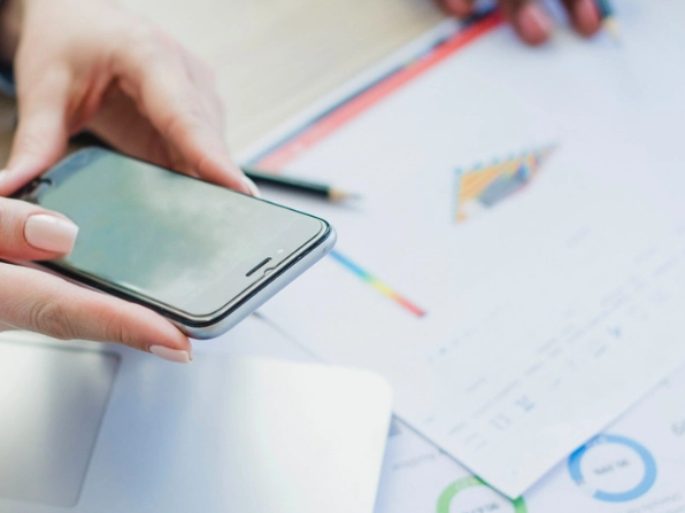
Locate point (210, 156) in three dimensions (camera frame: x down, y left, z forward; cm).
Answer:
(-5, 6, 44)

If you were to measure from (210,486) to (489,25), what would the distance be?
0.35 metres

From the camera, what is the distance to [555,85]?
1.88ft

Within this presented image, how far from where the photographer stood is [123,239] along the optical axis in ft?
1.38

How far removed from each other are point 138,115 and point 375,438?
0.23m

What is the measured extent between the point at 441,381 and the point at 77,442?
179 mm

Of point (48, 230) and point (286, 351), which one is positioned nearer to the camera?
point (48, 230)

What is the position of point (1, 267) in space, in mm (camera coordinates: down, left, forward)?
(5, 141, 373)

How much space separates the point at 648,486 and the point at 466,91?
0.26 m

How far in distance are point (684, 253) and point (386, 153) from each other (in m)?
0.17

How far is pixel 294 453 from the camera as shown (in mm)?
423

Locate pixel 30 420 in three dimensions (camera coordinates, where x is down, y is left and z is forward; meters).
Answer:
(0.08, 0.15, 0.44)

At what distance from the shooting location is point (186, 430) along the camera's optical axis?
0.43 meters

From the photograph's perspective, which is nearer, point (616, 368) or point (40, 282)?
point (40, 282)

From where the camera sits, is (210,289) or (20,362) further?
(20,362)

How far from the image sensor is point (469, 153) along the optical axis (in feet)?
1.77

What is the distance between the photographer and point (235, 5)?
60 cm

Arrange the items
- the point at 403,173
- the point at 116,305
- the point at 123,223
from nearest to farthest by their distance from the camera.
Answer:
the point at 116,305
the point at 123,223
the point at 403,173

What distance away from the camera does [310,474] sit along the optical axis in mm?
417

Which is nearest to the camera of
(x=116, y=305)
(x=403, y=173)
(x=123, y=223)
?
(x=116, y=305)

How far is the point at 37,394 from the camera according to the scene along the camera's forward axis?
1.46ft

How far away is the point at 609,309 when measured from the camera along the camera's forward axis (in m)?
0.48

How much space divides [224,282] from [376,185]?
171 millimetres
